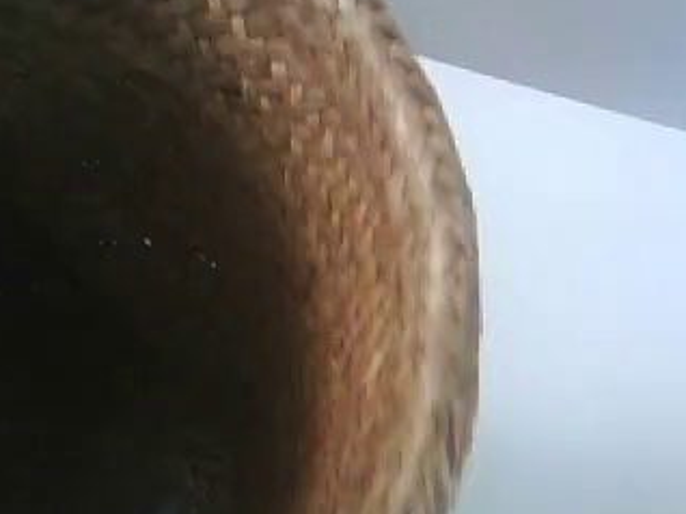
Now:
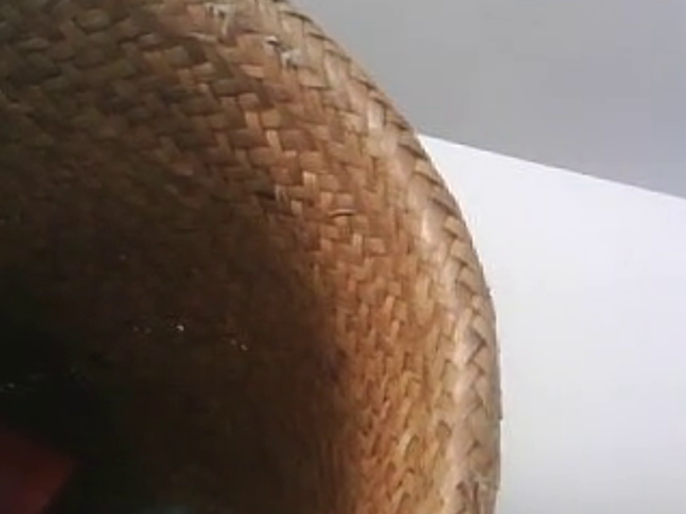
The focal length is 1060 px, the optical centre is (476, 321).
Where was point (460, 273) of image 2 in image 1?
[437, 171]
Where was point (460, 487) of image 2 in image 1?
[434, 414]
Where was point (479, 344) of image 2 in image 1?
[457, 250]
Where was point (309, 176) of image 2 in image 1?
[278, 67]
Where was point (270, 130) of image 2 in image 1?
[235, 15]
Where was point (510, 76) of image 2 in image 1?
[500, 2]
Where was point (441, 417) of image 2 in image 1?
[414, 335]
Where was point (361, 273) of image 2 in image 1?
[333, 176]
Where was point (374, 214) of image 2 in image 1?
[346, 107]
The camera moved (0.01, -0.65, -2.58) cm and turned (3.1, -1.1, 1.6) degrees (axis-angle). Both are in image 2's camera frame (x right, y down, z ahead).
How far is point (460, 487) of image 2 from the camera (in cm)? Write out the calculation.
Match in image 1: (434, 414)
Lens distortion: small
Without the rotation = (434, 414) rotated by (-3.1, 1.1, -1.6) degrees = (458, 473)
Parallax in y = 473 - 487 = -14 px
Pixels from centre = 473 - 321 = 152 px
Depth = (focal length * move down - pixels from centre * move ahead) / parallax = (1060 * (-0.65) - 152 * (-2.58)) / (-14) = (-689 - (-392.16)) / (-14) = -296.84 / (-14) = 21.2 cm
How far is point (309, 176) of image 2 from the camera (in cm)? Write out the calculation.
Match in image 1: (278, 67)
Lens distortion: small
Without the rotation = (278, 67) rotated by (-3.1, 1.1, -1.6) degrees = (295, 133)
Parallax in y = 133 - 176 = -43 px
Pixels from centre = 133 - 321 = -188 px
Depth = (focal length * move down - pixels from centre * move ahead) / parallax = (1060 * (-0.65) - (-188) * (-2.58)) / (-43) = (-689 - 485.04) / (-43) = -1174.04 / (-43) = 27.3 cm
